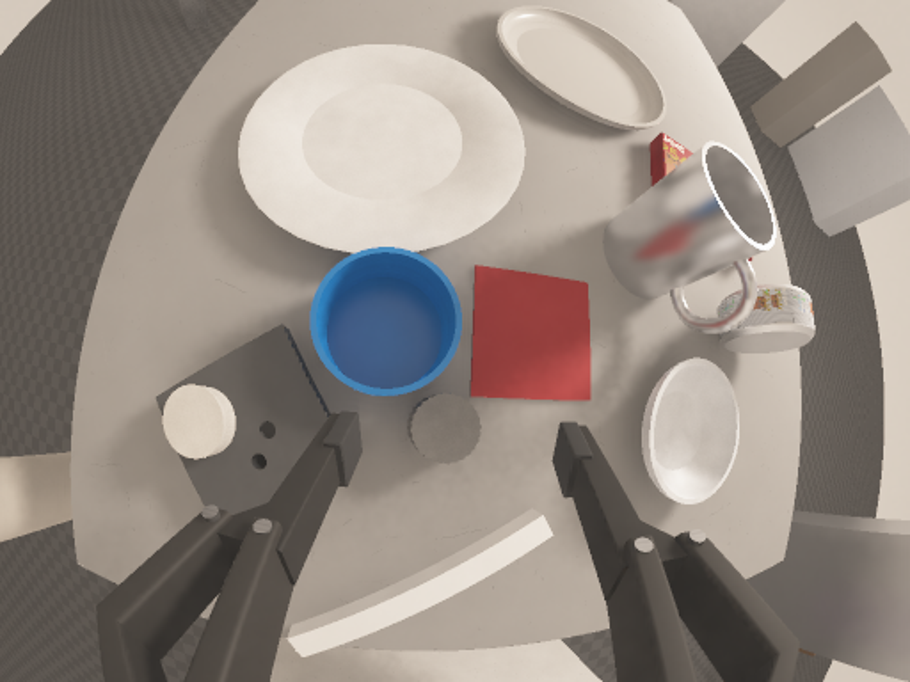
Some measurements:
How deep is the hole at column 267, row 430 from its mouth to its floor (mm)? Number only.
4
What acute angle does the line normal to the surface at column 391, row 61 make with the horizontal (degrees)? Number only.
77
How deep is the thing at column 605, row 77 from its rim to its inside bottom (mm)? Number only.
16
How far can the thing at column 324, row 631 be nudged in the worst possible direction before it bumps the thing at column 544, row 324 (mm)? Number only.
65
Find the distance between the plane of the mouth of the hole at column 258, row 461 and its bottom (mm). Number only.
8
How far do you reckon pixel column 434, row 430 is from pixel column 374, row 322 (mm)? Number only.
67
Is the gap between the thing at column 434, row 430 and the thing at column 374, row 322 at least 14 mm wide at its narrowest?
No.
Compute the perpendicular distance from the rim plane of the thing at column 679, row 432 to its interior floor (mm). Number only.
23
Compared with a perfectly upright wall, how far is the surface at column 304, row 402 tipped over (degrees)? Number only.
90
